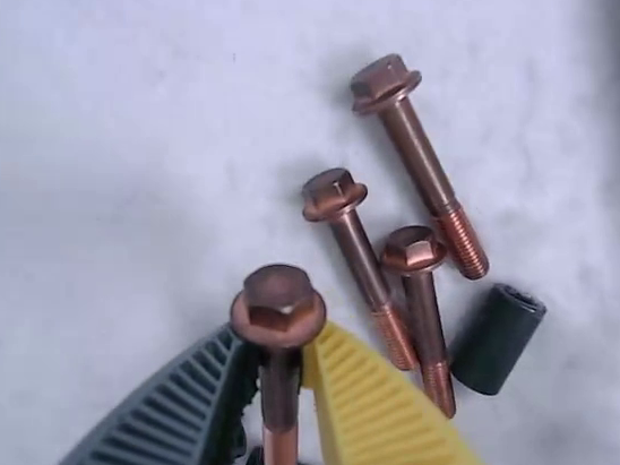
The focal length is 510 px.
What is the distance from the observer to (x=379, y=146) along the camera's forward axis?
166 mm

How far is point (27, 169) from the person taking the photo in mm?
165

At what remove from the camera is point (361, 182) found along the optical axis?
16.9 cm

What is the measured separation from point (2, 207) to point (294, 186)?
97 millimetres

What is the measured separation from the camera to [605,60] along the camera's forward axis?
160mm

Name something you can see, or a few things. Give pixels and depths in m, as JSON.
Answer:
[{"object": "copper bolt", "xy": [278, 304], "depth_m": 0.107}]

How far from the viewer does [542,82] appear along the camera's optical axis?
0.162m

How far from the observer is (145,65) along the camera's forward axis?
0.522 ft

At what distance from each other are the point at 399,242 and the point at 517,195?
0.142 feet

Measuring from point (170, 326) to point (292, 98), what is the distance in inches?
3.52

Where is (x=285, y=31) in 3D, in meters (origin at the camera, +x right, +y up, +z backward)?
(-0.007, 0.061, -0.157)

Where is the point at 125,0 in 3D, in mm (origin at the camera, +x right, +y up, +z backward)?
(-56, 70, -156)

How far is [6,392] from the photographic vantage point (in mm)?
184

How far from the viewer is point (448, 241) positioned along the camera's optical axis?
169 millimetres

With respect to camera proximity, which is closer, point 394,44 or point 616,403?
point 394,44

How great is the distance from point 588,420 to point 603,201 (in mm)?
84

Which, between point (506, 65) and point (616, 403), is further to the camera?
point (616, 403)
